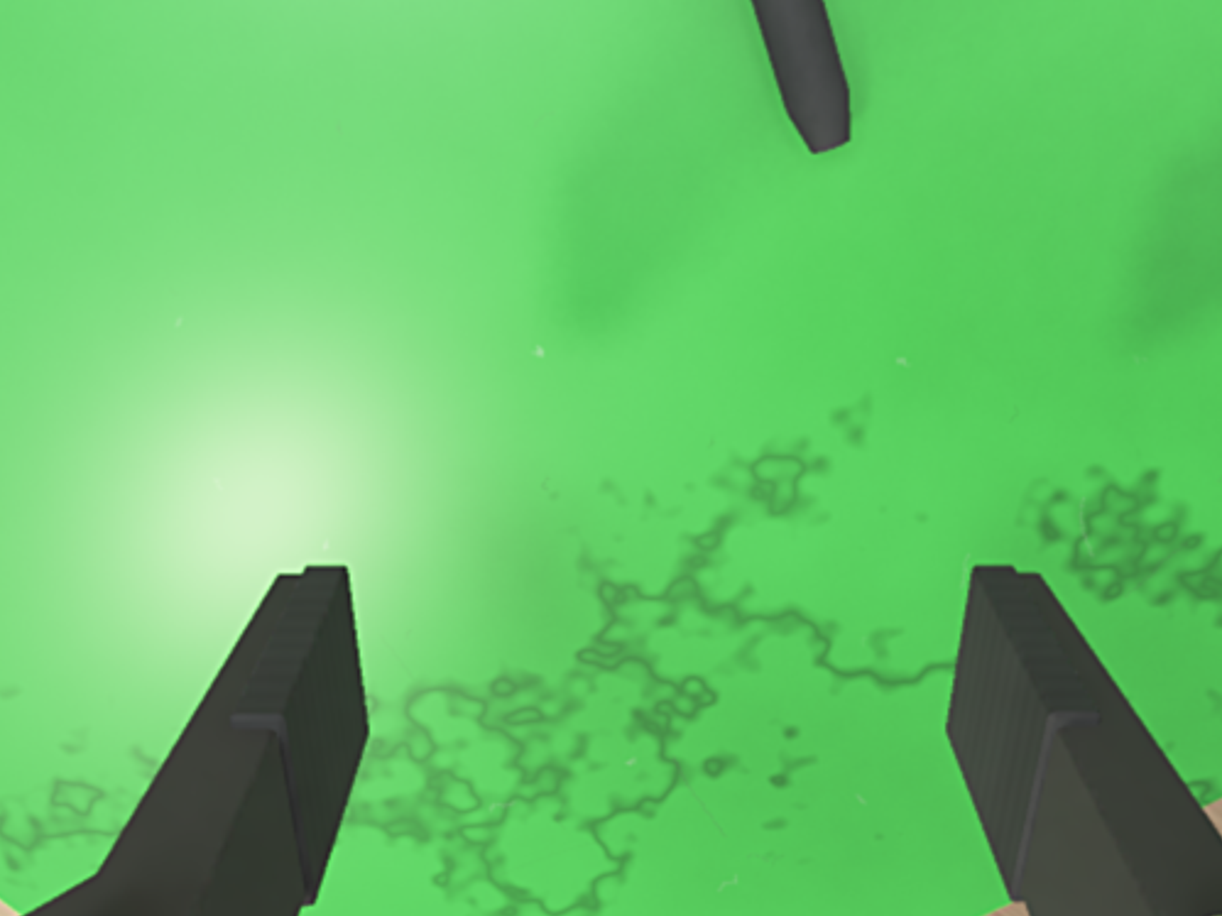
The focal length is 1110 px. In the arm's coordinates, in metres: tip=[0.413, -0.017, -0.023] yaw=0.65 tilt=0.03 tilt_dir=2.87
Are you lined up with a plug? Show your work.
Plug: pixel (787, 1)
Going straight down, the gripper lands at: (658, 456)
Gap right in the picture: about 0.018 m
Gap up in the picture: about 0.074 m
Picture right, in the arm's axes = (cos(yaw), sin(yaw)) = (cos(0.65), sin(0.65)) = (0.796, 0.605)
Picture up, in the arm's axes = (-sin(yaw), cos(yaw)) = (-0.605, 0.796)
Move = gap right * picture right + gap up * picture up = 0.018 * (0.796, 0.605) + 0.074 * (-0.605, 0.796) = (-0.030, 0.070) m
Target = tip + move = (0.413, -0.017) + (-0.030, 0.070) = (0.383, 0.053) m
Length of the move = sqrt((-0.030)^2 + 0.070^2) = 0.076 m
Lined up (within 0.02 m)? 0.076 >= 0.02, so no
